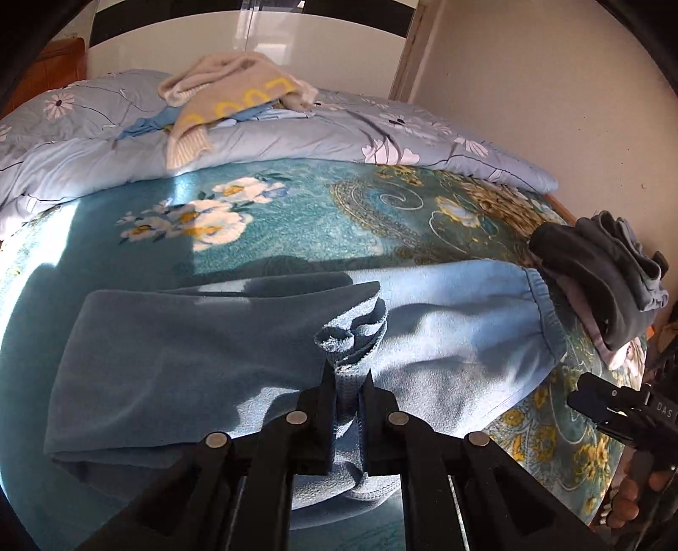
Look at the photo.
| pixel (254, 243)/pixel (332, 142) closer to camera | pixel (254, 243) |
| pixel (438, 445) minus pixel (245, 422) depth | -5.0cm |
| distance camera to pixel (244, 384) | 12.6cm |
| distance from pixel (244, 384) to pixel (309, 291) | 8.7cm |
